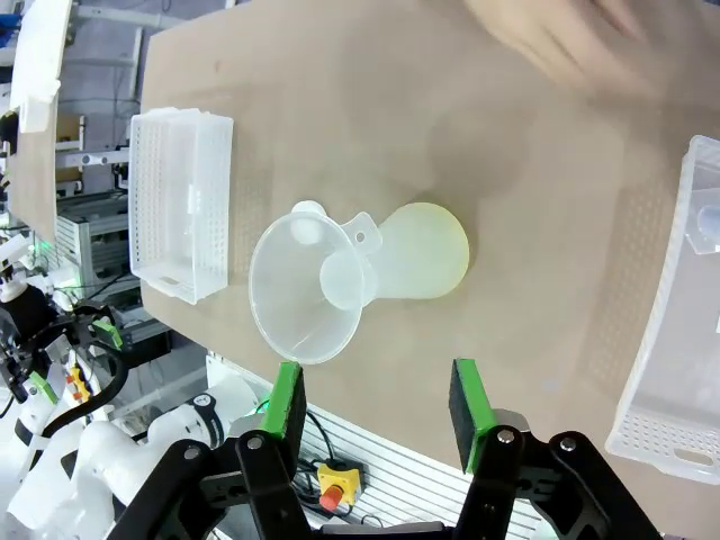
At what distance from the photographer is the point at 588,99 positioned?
1.055 ft

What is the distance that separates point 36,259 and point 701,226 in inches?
100.57

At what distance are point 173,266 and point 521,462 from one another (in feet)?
2.345

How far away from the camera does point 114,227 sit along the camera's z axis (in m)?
1.525

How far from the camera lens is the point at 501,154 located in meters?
0.381

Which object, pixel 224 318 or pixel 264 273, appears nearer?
pixel 264 273

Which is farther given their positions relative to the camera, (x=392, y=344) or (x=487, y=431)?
(x=392, y=344)

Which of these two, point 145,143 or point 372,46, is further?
point 145,143

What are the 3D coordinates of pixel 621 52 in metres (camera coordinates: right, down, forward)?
(0.250, -0.216, 0.291)

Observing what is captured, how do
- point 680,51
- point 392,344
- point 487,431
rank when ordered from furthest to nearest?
point 392,344 > point 680,51 > point 487,431

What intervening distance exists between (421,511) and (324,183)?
2.082 feet

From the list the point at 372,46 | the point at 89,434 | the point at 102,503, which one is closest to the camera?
the point at 372,46

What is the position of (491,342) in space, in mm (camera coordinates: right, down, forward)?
(142, 72, 427)

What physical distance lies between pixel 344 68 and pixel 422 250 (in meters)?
0.255

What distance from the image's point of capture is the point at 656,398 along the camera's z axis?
335mm

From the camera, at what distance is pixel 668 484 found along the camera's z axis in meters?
0.331

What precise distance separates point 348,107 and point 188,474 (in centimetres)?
44.9

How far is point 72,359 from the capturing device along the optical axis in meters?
1.556

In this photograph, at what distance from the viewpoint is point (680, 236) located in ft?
0.816

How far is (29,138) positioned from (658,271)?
2.068 m

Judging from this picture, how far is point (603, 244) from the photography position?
0.345m

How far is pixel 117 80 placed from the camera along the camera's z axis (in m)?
2.325

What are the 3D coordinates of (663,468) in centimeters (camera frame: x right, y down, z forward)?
(28.1, 17.9, 27.3)
